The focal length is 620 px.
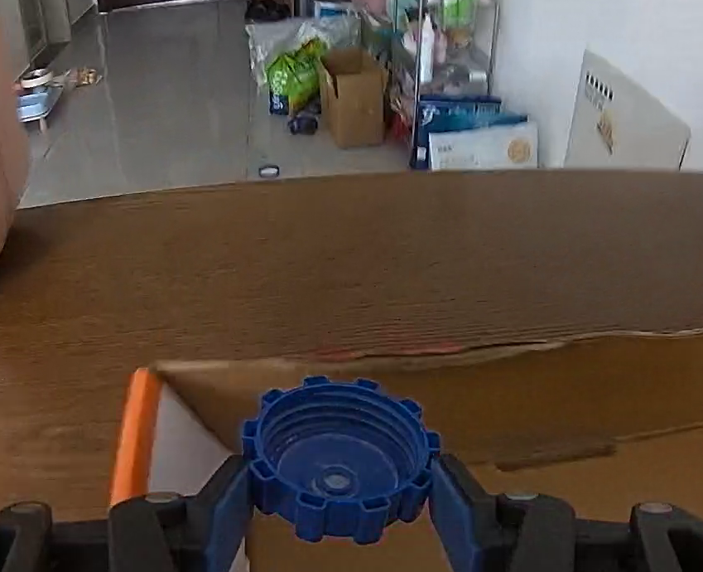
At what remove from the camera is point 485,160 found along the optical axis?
1589 mm

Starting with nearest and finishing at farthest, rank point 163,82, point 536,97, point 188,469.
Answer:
1. point 188,469
2. point 536,97
3. point 163,82

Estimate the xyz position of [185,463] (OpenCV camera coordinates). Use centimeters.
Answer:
(-5.5, 5.9, 19.5)

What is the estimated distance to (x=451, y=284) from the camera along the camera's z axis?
351mm

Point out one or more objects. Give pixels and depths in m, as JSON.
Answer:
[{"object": "blue cap", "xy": [340, 476], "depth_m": 0.152}, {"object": "round dark wooden table", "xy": [431, 252], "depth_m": 0.376}, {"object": "box", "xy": [638, 395], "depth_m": 0.241}, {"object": "grey tiled floor", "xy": [165, 95], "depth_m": 2.642}]

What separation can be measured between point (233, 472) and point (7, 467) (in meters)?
0.179

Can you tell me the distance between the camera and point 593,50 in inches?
50.13

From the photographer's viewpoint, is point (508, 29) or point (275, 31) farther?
point (275, 31)

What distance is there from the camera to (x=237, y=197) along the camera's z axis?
0.422m

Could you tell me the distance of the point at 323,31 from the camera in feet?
7.892

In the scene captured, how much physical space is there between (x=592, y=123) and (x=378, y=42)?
44.86 inches

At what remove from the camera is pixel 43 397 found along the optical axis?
278 millimetres

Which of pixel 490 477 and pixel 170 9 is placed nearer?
pixel 490 477

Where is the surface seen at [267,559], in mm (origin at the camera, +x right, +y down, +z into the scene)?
(-31, 103, 216)

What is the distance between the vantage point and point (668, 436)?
259 millimetres

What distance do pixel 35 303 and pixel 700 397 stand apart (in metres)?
0.361

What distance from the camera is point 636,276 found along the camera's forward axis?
0.363 metres

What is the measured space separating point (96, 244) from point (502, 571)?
0.349 meters
